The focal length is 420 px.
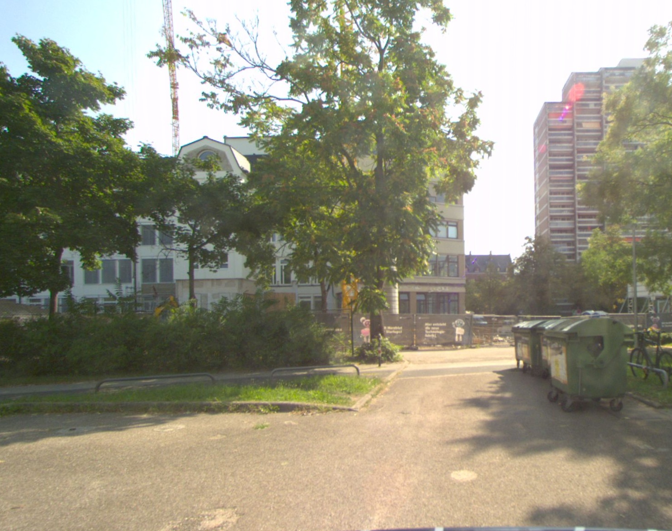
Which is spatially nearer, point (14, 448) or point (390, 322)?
point (14, 448)

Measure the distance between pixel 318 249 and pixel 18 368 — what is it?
848 cm

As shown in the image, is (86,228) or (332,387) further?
(86,228)

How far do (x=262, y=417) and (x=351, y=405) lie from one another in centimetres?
161

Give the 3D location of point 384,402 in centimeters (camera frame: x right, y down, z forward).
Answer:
(99, 265, 787)

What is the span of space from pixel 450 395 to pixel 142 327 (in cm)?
986

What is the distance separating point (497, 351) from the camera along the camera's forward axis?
19665 millimetres

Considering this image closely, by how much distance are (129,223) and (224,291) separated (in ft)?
106

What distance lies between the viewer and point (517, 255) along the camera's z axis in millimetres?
50397

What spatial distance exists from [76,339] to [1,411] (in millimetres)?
5417

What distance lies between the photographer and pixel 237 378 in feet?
41.2

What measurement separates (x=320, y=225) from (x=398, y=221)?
3033 mm

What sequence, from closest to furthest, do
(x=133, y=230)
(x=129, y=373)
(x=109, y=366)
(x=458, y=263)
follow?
1. (x=109, y=366)
2. (x=129, y=373)
3. (x=133, y=230)
4. (x=458, y=263)

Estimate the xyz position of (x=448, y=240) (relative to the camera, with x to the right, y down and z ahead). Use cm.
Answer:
(1248, -279, 4423)

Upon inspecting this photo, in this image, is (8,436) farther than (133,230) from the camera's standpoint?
No

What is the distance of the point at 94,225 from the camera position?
48.1 feet

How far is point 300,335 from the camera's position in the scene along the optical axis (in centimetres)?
1380

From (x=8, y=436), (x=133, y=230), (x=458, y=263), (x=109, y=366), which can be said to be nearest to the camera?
(x=8, y=436)

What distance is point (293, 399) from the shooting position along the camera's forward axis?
24.8 feet

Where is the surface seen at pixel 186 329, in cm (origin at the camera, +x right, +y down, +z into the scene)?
(-410, 194, 1353)

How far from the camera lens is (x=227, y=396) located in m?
8.04

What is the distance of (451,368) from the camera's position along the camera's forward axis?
13263mm

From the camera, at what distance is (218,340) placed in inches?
536
